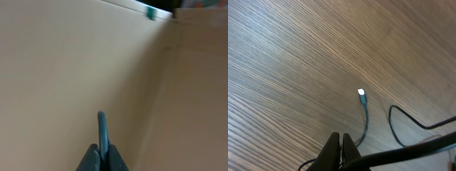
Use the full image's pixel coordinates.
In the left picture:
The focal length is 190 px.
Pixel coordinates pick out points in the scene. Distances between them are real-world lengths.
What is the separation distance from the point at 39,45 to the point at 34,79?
0.316 feet

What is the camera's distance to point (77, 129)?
65.2 centimetres

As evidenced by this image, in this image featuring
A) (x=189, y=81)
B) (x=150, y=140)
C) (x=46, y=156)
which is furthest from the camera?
(x=150, y=140)

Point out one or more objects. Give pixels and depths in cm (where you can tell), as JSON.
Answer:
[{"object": "beige wall", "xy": [6, 66], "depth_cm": 47.0}, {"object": "hanging cable", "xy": [102, 125]}]

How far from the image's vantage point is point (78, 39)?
0.553m

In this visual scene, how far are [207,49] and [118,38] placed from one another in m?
0.299

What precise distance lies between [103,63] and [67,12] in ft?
0.639

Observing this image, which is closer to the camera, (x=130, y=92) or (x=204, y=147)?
(x=204, y=147)

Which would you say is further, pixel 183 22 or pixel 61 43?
pixel 183 22

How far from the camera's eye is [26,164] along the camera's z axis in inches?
23.27

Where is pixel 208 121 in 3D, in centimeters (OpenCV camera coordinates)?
(30.6, 11.5, 62.7)

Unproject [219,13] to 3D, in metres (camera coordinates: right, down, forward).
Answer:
(0.332, -0.228, 0.613)

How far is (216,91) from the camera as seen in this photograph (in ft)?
2.012

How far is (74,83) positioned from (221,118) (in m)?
0.467

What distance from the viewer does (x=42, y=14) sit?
47.7 cm

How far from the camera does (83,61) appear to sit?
0.583m

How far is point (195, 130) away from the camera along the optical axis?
0.666 m

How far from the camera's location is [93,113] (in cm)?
66.8
